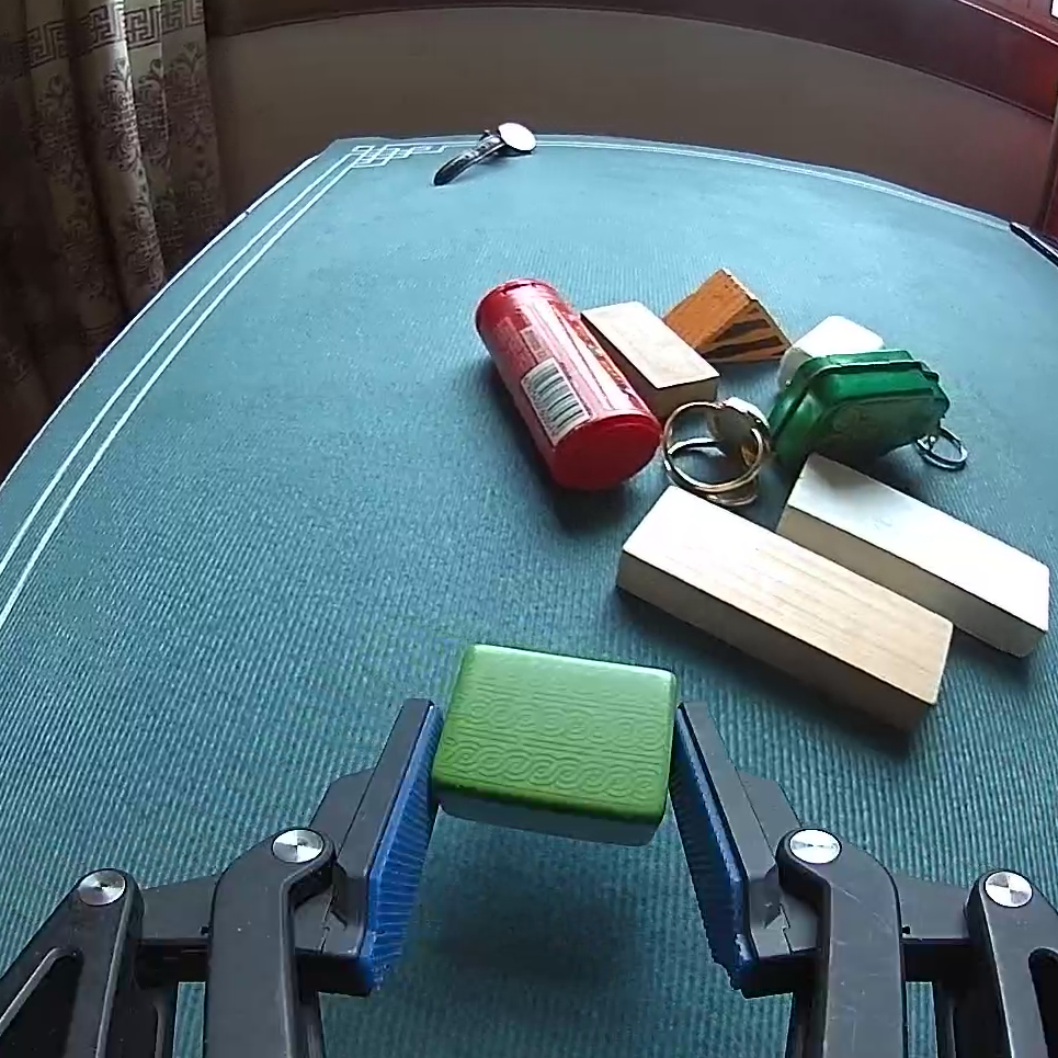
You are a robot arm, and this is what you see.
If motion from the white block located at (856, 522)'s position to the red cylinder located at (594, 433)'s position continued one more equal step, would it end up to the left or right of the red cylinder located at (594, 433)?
Left

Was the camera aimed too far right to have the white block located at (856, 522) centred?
No

